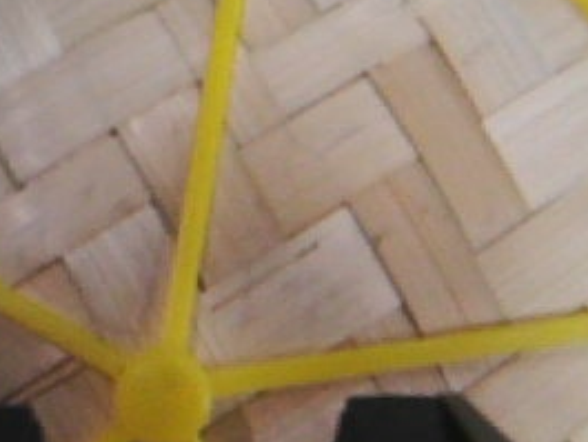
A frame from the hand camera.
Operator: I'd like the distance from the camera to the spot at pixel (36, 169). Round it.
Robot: 7 inches
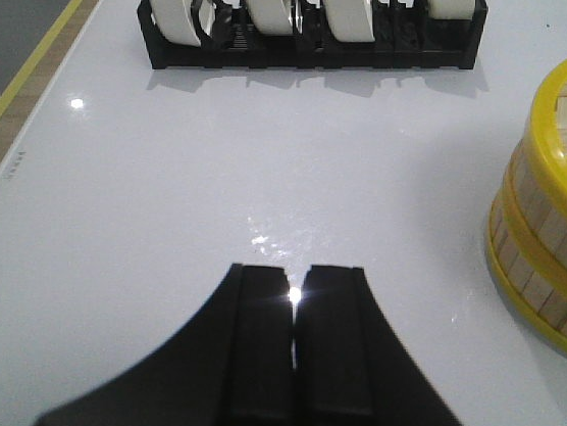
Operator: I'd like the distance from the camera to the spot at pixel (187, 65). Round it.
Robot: 25 inches
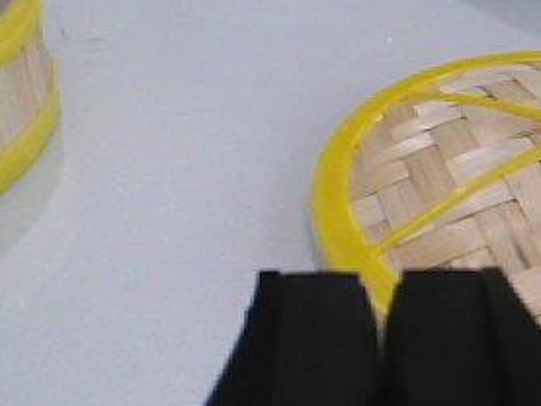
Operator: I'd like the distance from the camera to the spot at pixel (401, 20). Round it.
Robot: 21 inches
